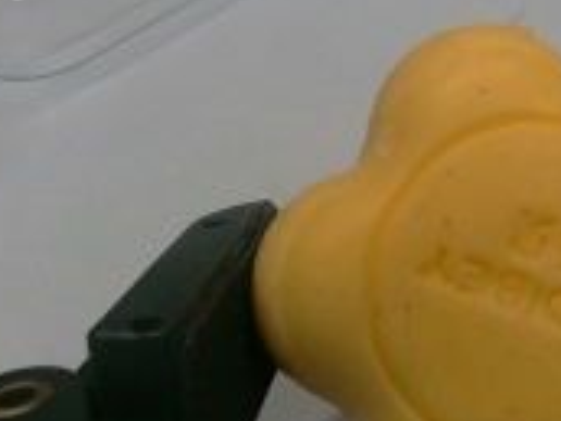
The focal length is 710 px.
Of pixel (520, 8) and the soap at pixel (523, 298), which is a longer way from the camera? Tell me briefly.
Probably pixel (520, 8).
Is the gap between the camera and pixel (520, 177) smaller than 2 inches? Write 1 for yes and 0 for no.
0
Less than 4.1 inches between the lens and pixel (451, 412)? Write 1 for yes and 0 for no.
1
